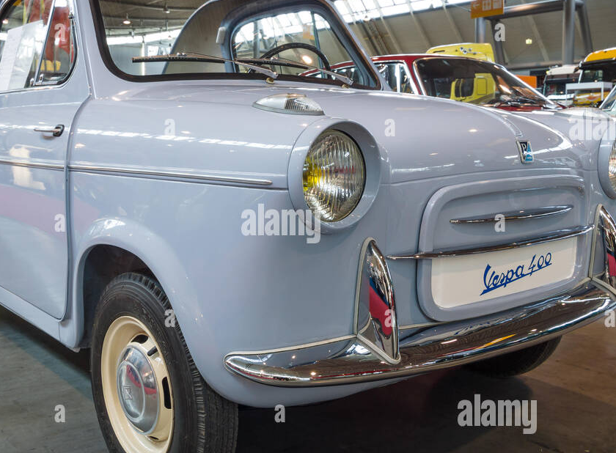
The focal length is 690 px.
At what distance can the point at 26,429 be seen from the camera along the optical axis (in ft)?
8.35

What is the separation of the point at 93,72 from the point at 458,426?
187cm

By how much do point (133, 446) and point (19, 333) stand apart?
6.24ft

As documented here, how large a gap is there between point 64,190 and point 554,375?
7.62ft

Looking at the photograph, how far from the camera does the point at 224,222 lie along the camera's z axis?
5.46 feet

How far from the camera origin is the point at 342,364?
5.46 feet

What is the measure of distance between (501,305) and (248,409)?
119 cm

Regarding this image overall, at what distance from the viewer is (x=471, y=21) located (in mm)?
26743

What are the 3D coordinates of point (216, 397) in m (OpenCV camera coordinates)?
(-0.24, 0.45, 1.80)

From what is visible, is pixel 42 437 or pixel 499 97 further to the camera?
pixel 499 97

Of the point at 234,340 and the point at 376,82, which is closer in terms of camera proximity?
the point at 234,340

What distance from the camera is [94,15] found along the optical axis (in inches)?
98.1

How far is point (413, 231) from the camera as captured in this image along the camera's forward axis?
6.20 feet

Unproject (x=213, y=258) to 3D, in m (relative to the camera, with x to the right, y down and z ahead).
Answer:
(-0.23, 0.08, 1.69)

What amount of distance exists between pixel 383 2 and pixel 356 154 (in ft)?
94.8

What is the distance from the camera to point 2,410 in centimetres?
272

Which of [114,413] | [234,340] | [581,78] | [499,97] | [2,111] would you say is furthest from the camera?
[581,78]

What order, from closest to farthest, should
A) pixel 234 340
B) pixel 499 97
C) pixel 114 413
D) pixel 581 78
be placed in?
pixel 234 340
pixel 114 413
pixel 499 97
pixel 581 78

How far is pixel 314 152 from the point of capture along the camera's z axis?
1.66 metres

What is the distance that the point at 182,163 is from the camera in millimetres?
1806

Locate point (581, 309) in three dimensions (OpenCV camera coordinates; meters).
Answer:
(0.86, 0.26, 2.20)

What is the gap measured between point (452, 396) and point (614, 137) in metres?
1.22

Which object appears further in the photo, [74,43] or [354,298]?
[74,43]
